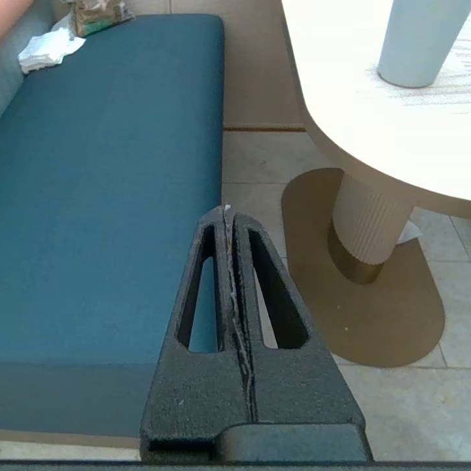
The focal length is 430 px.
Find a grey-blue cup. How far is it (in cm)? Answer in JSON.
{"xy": [425, 20], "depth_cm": 39.1}
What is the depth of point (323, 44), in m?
0.499
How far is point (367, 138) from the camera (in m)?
0.377
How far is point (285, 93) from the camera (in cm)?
148.3
